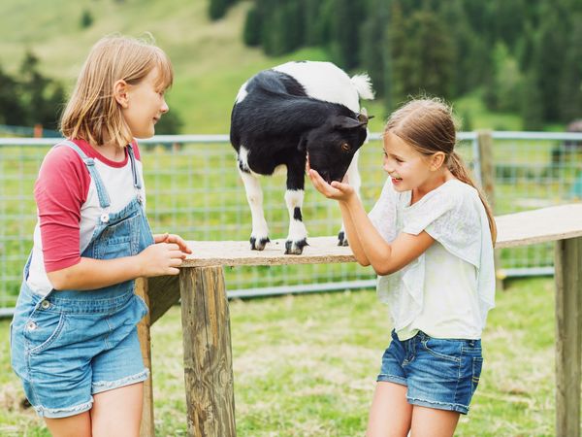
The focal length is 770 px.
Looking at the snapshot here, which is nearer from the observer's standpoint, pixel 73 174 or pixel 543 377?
pixel 73 174

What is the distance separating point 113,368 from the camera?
2.31 m

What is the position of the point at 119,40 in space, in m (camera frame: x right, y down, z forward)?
(-0.51, -0.53, 2.29)

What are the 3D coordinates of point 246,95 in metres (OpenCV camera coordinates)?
(-0.15, -0.43, 2.69)

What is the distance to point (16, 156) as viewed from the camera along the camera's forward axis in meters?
5.99

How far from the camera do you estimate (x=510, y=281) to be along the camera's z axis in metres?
7.05

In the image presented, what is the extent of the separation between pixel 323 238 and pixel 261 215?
38 centimetres

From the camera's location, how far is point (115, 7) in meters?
54.2

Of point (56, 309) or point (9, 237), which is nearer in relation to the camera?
point (56, 309)

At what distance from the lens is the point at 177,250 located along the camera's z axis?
246 centimetres

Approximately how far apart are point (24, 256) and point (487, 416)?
3.78 meters

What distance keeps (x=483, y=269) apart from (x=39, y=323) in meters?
1.41

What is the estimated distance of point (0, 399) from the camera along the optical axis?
4.21 m

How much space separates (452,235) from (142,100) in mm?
1052

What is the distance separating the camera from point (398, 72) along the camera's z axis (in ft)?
126

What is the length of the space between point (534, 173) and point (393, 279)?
601 cm

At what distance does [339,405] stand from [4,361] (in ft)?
7.29

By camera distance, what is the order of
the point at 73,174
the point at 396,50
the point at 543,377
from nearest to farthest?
the point at 73,174, the point at 543,377, the point at 396,50

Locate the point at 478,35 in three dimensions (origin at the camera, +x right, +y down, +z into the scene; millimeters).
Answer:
(11320, -11028, 46188)

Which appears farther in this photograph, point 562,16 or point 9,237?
point 562,16

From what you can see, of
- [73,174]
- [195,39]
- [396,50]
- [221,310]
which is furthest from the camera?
[195,39]

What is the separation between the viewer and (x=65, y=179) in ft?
6.96

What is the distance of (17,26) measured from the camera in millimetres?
50656
